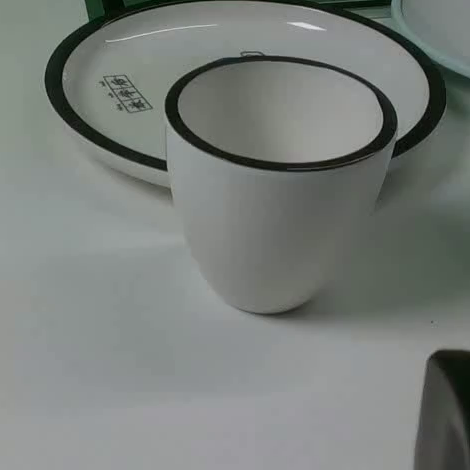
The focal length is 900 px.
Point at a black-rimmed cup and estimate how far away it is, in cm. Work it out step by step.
Position in the image: (278, 122)
Endpoints: (279, 56), (285, 310)
Span in pixels = sqrt((285 - 279)**2 + (310 - 56)**2) = 254 px
True span ~ 9.2 cm
Distance = focal length * true span / span in pixels = 900 * 9.2 / 254 = 32.6 cm
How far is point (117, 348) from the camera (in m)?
0.313
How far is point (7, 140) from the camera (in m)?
0.424
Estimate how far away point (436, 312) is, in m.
0.329
